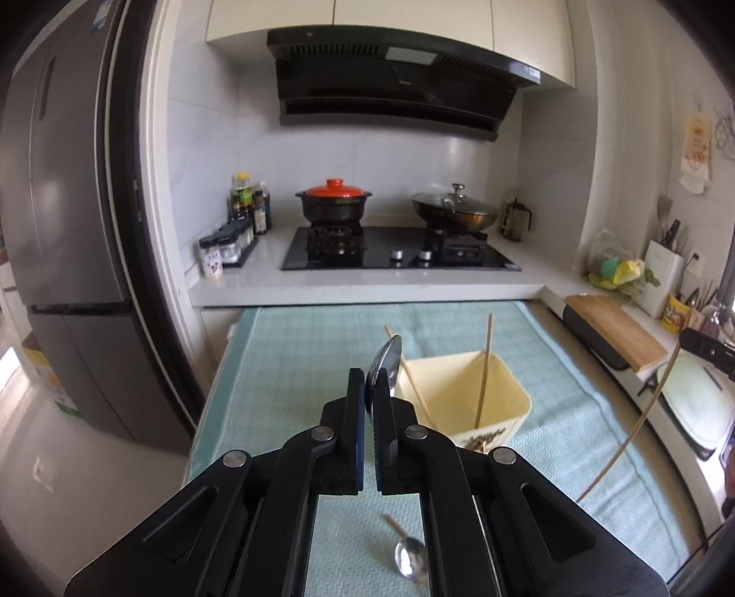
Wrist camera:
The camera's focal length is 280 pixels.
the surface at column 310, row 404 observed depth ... 44.9 centimeters
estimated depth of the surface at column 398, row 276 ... 74.9 centimeters
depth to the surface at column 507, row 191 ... 117.1 centimeters
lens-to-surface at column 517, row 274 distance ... 80.7 centimeters
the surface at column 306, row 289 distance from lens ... 68.0 centimeters
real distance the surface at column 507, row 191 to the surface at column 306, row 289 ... 109.3 centimeters
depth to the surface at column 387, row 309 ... 70.1 centimeters
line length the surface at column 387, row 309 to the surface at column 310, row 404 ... 33.0 centimeters
